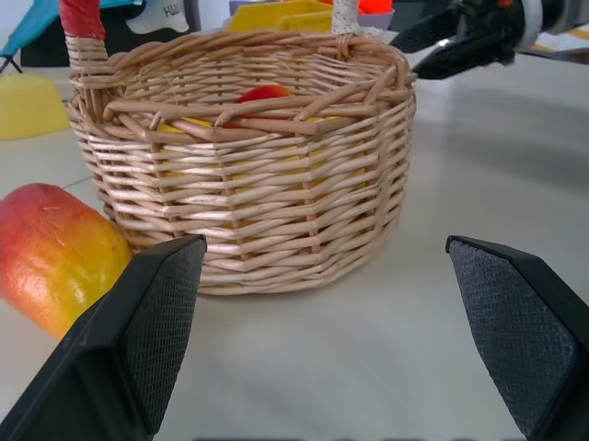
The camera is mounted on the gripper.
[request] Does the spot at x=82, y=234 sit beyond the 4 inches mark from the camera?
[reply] yes
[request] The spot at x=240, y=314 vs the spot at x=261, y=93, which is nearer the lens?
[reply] the spot at x=240, y=314
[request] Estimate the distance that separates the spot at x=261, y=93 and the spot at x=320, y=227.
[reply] 5.9 inches
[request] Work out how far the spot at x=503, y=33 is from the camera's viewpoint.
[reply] 11.3 inches
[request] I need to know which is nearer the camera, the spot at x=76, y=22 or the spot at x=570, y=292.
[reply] the spot at x=570, y=292
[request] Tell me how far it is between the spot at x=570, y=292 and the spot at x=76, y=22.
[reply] 7.0 inches
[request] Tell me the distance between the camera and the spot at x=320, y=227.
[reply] 6.9 inches
